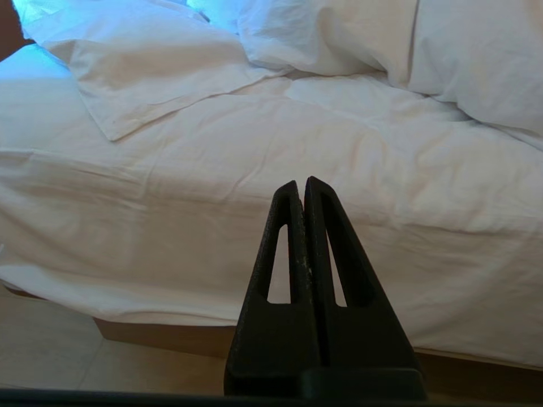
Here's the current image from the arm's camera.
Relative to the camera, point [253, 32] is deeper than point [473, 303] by 149 mm.
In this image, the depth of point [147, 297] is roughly 562 mm.
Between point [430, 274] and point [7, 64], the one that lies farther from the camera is point [7, 64].
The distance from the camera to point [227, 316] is 552 mm.
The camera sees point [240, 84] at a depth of 570 mm.
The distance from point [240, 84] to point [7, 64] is 404 mm.
